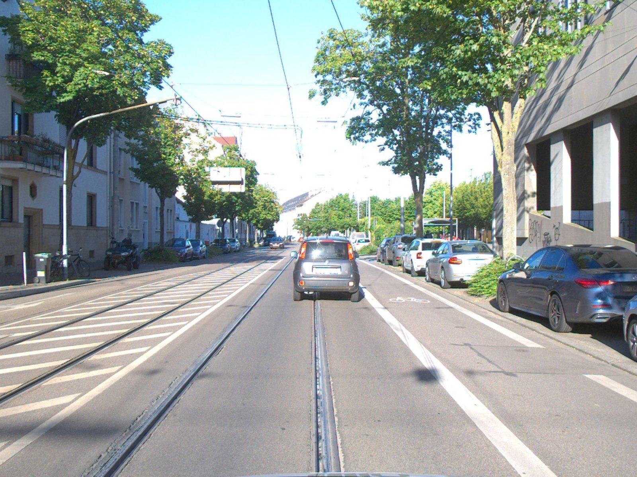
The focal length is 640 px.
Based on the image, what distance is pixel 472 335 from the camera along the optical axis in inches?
409

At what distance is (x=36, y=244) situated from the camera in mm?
28460

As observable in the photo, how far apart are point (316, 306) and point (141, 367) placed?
22.9 feet

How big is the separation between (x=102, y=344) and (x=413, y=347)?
4.45 m

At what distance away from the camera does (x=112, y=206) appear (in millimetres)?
38177

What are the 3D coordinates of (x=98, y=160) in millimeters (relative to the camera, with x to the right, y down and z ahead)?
(-12281, -4161, 36017)

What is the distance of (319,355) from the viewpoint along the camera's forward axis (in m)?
8.38

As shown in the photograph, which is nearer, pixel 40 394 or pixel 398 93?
pixel 40 394

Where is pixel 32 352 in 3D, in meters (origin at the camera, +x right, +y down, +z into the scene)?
(-3.85, 1.47, 8.71)

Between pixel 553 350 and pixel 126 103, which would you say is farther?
pixel 126 103

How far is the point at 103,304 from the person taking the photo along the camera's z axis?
49.3 feet

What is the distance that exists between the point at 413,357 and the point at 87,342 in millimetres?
4774

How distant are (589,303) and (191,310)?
25.1ft

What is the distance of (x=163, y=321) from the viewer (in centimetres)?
1177

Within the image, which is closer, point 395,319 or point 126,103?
point 395,319

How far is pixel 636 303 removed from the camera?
875 cm

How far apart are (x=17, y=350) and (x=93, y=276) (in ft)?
55.2

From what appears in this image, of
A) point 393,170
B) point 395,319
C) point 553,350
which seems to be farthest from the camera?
point 393,170

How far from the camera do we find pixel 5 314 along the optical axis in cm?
1350

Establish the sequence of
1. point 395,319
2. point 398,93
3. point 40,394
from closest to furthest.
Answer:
point 40,394, point 395,319, point 398,93

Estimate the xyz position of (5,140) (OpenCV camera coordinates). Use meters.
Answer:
(-12.16, -3.62, 25.11)

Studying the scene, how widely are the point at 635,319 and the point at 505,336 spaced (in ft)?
6.90

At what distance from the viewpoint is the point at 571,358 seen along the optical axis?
341 inches
